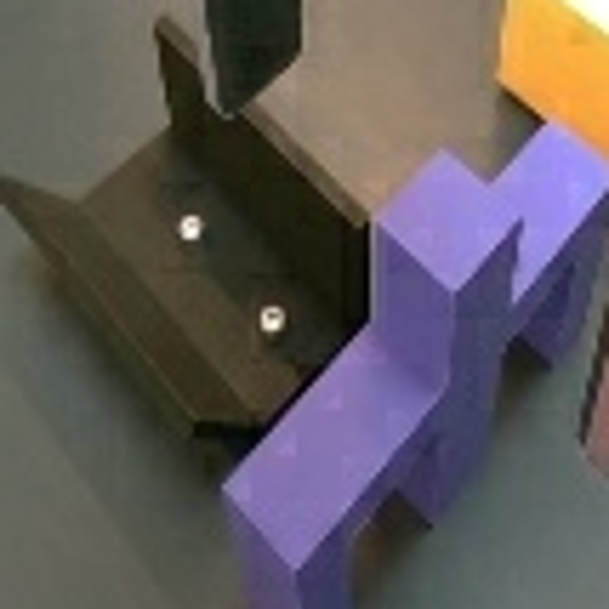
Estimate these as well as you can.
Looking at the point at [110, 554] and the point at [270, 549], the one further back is the point at [110, 554].
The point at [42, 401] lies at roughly 0.349 m from the camera.
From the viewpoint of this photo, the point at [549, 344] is 0.339 m away.
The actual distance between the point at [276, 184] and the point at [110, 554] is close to 0.122 m.
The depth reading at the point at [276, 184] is 0.351 m.
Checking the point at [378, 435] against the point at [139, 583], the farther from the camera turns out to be the point at [139, 583].
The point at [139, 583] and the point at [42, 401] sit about 0.073 m from each other.
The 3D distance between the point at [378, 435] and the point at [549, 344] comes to 0.112 m.
